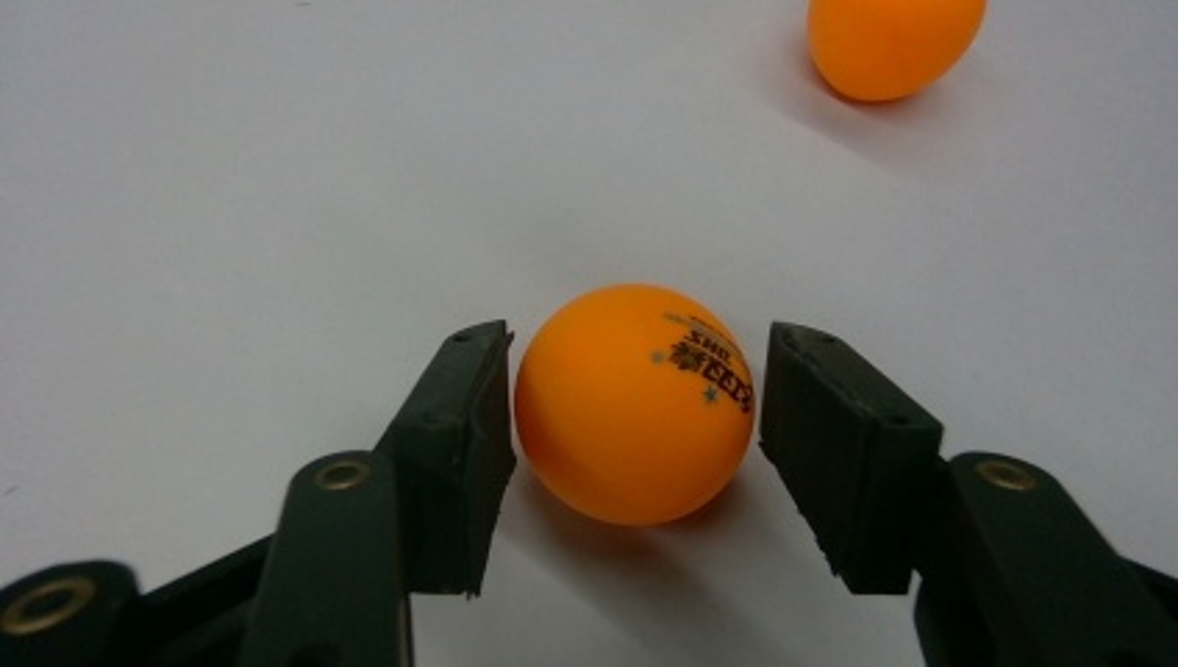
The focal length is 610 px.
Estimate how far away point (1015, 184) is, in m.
0.15
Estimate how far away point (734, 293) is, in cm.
13.4
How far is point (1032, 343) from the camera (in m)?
0.13
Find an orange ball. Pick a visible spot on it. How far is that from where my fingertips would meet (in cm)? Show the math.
Where the fingertips would meet: at (635, 368), depth ≈ 11.2 cm
Orange ball: at (634, 404), depth ≈ 8.0 cm
Ahead = object depth - fingertip depth = 8.0 - 11.2 = -3.2 cm
Right of the fingertips ≈ -0.3 cm
Down from the fingertips ≈ 0.3 cm
Distance = √(ahead² + right² + down²) = √((-3.2)² + (-0.3)² + 0.3²) = 3.2 cm
